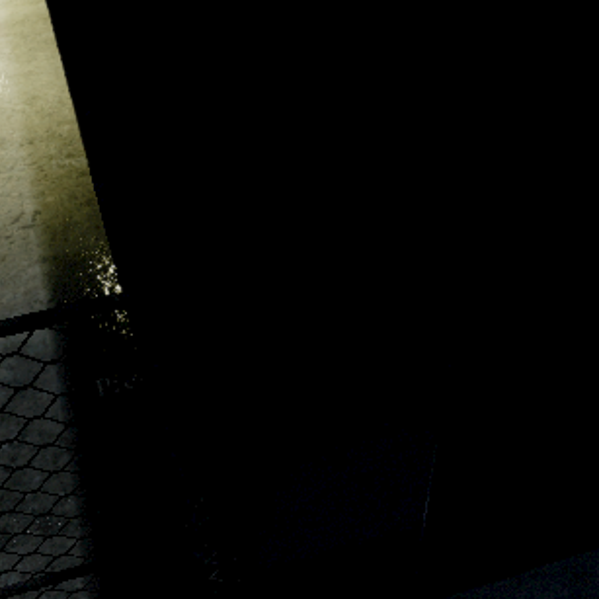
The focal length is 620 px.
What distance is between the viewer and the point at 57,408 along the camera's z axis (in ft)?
12.6

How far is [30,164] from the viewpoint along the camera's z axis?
5.63 meters

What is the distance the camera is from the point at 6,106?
6.29 m

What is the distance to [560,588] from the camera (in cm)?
307

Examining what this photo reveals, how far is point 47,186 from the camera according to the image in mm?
5422

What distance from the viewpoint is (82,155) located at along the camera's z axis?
5.75 m
